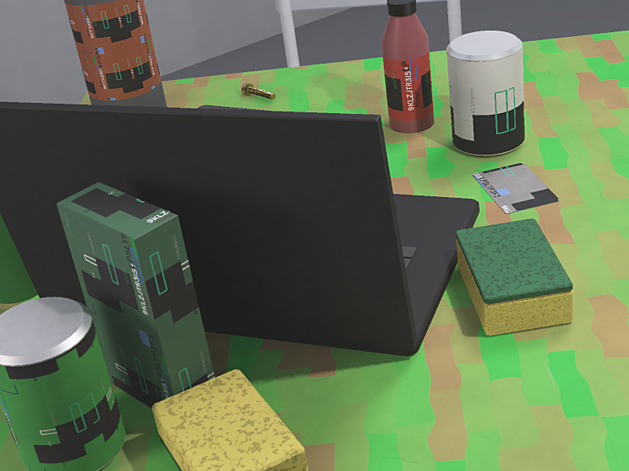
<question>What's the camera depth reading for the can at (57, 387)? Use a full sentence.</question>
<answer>The can at (57, 387) has a depth from the camera of 660 millimetres.</answer>
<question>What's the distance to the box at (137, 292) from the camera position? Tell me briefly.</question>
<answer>The box at (137, 292) is at a depth of 685 millimetres.</answer>
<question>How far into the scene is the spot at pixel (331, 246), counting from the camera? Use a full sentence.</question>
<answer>The spot at pixel (331, 246) appears at a camera distance of 723 millimetres.</answer>
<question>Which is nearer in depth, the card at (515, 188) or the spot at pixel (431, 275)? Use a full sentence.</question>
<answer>Of the card at (515, 188) and the spot at pixel (431, 275), the lower depth value goes to the spot at pixel (431, 275).</answer>
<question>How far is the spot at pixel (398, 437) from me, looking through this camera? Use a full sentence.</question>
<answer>The spot at pixel (398, 437) has a depth from the camera of 699 millimetres.</answer>
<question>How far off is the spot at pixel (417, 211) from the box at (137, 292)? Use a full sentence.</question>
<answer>A string stretched from the box at (137, 292) to the spot at pixel (417, 211) would measure 334 millimetres.</answer>
